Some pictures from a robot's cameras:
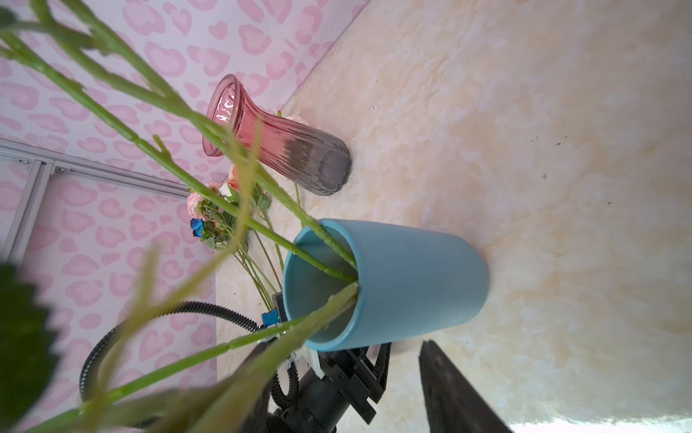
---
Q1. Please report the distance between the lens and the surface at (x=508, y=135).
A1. ~28.0 cm

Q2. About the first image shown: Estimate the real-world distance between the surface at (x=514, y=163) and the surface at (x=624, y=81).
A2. ~10.4 cm

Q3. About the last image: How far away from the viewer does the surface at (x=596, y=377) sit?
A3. ~20.6 cm

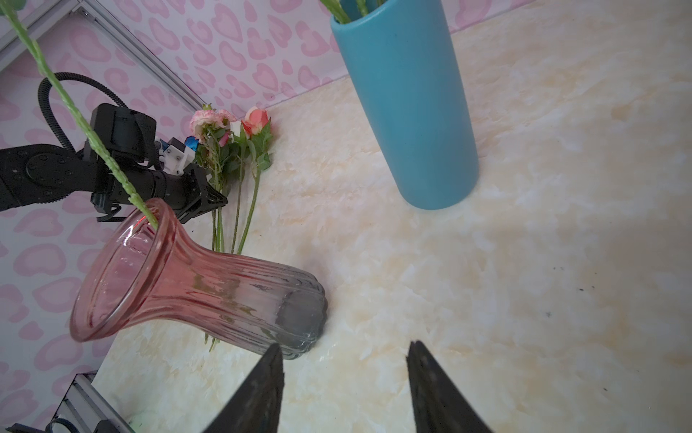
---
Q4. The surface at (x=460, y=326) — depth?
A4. ~23.9 cm

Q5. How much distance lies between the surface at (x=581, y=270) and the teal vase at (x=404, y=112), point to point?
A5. ~20.3 cm

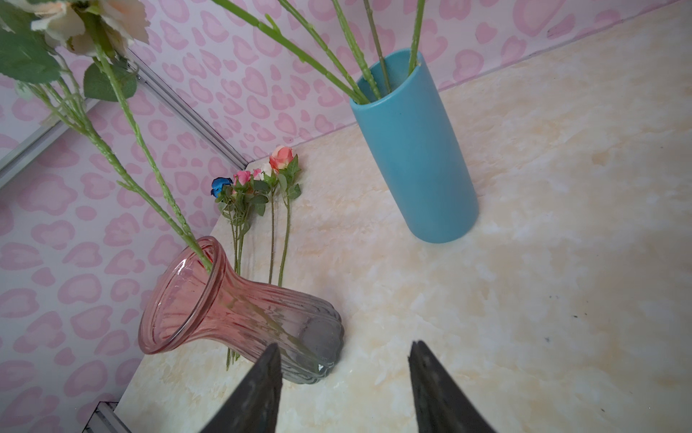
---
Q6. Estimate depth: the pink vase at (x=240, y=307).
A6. ~23.3 cm

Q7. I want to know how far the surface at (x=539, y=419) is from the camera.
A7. ~20.9 cm

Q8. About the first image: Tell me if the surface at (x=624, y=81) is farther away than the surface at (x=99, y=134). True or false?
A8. False

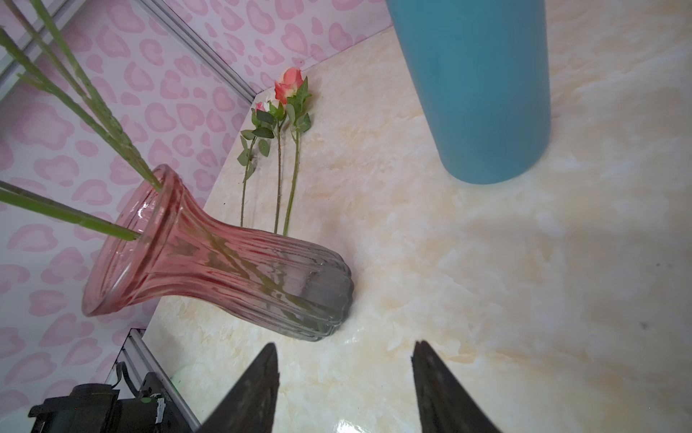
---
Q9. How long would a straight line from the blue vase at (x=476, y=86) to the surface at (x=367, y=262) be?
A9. ~20.1 cm

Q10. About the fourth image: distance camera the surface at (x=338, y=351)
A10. ~27.5 cm

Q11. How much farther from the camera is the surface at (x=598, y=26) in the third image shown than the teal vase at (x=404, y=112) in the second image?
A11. 20.9 cm

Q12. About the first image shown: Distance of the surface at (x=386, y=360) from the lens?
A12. ~27.6 cm

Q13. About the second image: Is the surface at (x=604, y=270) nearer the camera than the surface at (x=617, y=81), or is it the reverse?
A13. The surface at (x=604, y=270)

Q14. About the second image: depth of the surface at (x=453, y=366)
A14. ~22.8 cm

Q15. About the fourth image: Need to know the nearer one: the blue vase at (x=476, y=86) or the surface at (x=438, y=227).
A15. The blue vase at (x=476, y=86)

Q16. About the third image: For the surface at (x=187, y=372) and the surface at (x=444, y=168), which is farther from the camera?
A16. The surface at (x=187, y=372)

